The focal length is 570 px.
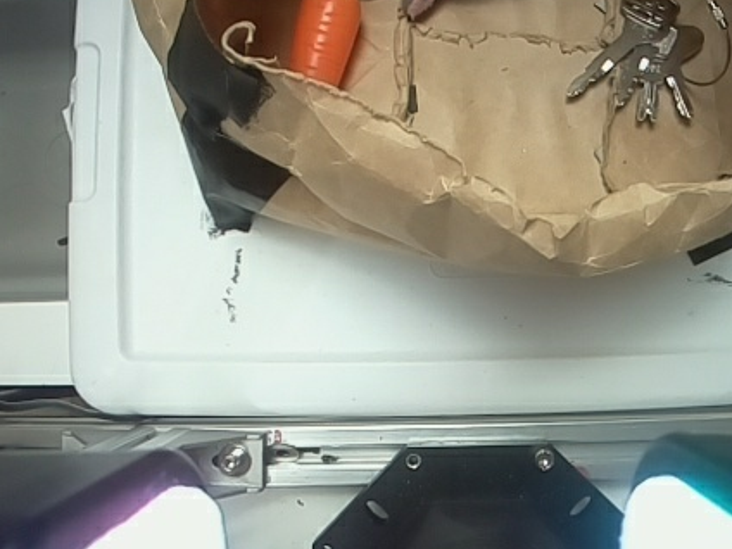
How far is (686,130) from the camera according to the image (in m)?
0.275

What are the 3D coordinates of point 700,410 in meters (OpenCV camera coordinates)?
(0.166, 0.067, 0.268)

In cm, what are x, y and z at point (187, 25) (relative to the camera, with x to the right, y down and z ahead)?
(-5.6, -7.8, 18.0)

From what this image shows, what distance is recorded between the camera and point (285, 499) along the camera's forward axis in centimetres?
27.7

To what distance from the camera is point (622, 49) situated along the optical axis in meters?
0.279

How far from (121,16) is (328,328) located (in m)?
0.202

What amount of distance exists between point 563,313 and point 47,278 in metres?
0.284

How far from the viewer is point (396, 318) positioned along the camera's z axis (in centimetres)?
28.1

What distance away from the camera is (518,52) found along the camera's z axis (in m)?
0.289

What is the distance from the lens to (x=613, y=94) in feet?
0.916

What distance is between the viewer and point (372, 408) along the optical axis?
0.910 ft

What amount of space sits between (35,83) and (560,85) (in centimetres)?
31.6

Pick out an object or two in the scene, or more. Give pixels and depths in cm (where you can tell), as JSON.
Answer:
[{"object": "silver keys", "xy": [648, 57], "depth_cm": 27.7}, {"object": "white tray", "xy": [480, 320], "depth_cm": 27.8}, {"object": "paper basin", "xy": [446, 194]}]

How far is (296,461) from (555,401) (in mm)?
130

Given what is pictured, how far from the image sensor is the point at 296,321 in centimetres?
28.4
